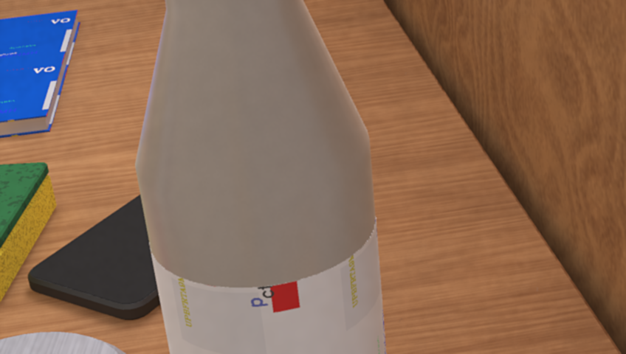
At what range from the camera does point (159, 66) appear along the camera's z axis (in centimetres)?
25.6

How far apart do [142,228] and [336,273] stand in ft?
0.86

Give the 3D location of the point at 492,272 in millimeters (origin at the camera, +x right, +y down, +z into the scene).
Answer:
(78, 41, 465)

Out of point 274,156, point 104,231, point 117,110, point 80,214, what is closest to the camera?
point 274,156

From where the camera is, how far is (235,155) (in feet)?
0.81

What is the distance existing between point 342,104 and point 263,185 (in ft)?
0.10

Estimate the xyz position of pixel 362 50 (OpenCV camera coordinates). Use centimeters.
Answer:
(3.3, -8.5, 72.2)

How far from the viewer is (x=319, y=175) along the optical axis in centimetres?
25.2

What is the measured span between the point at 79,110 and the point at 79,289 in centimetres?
22.8

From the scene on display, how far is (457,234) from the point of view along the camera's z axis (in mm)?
497

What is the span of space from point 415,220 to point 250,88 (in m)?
0.28

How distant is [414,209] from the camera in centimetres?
52.1

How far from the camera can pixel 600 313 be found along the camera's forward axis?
45.3 cm

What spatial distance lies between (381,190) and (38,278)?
6.80 inches

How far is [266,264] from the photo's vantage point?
0.26m

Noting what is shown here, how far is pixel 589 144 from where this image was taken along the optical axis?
0.44 meters

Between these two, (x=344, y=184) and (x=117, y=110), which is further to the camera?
(x=117, y=110)

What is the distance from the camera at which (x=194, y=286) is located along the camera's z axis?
0.26 meters

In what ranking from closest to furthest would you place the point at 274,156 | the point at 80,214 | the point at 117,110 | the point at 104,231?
the point at 274,156 → the point at 104,231 → the point at 80,214 → the point at 117,110

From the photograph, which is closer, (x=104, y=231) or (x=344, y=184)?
(x=344, y=184)

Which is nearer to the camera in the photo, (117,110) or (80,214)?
(80,214)

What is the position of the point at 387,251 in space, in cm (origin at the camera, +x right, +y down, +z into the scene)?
(3.4, 3.4, 48.8)

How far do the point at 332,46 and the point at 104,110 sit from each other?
16.4cm
